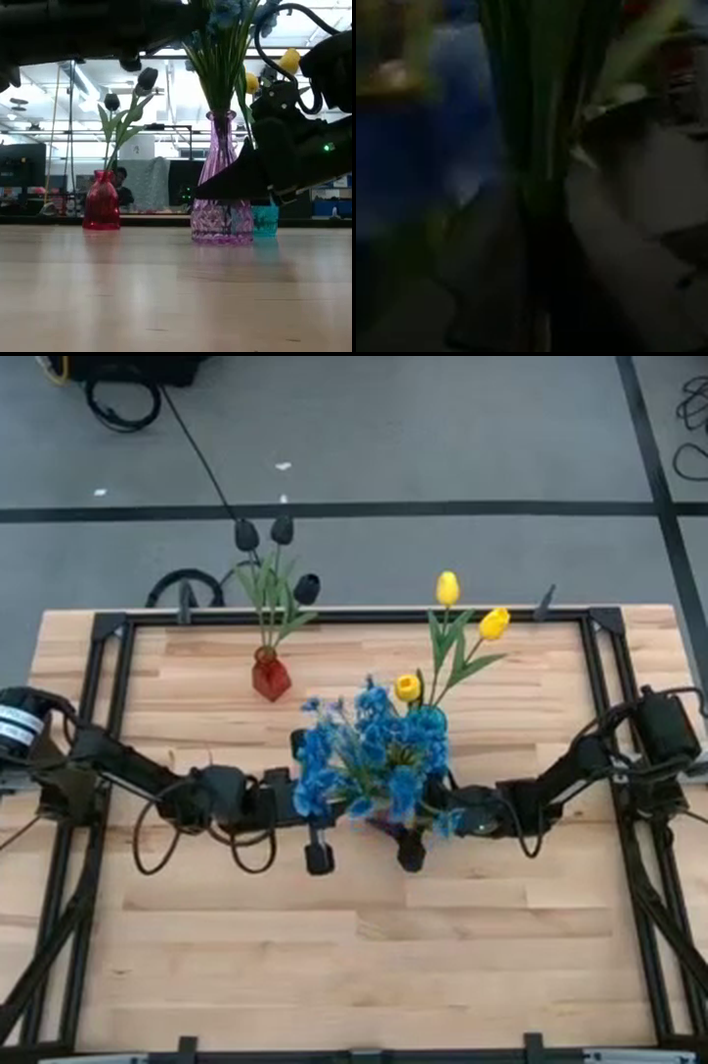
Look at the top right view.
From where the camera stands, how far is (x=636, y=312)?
7.1cm

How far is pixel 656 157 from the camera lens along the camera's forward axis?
0.246 m

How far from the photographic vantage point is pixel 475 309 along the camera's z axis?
0.224ft

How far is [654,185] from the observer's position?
0.238 m

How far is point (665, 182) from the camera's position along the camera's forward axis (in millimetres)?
237

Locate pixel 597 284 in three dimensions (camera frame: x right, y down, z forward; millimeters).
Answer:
(7, 11, 79)

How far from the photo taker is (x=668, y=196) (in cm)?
23.3

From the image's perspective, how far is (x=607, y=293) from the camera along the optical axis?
0.251 feet

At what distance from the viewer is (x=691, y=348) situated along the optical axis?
0.064 meters

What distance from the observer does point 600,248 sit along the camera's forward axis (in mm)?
85
